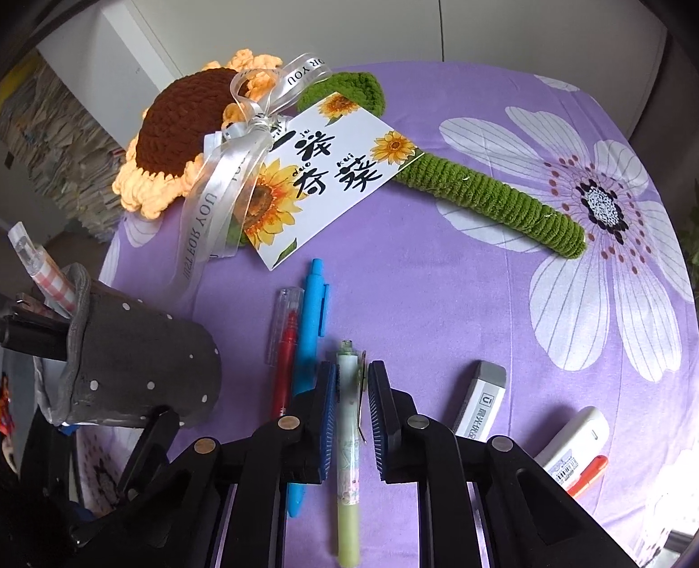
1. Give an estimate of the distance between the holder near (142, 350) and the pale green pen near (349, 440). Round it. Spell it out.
ten centimetres
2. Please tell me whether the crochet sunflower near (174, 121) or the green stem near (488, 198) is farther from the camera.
the crochet sunflower
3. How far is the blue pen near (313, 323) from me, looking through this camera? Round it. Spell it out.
fourteen centimetres
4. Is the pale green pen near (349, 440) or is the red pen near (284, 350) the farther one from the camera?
the red pen
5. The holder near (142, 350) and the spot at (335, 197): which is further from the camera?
the spot at (335, 197)
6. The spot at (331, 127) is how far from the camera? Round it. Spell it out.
sixteen centimetres
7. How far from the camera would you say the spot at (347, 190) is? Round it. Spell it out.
fifteen centimetres
